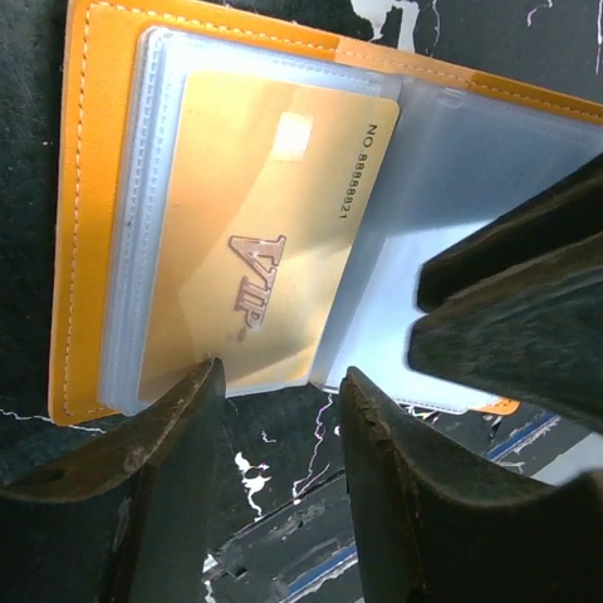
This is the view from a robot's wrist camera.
<question>i'm wondering: would 8 cm forward take the fingertips past the card holder at pixel (493, 137)? Answer yes or no.</question>
<answer>yes</answer>
<question>Which way across the photo must the card holder at pixel (493, 137) be dragged so that it reaches the tan credit card? Answer right or left.</question>
<answer>left</answer>
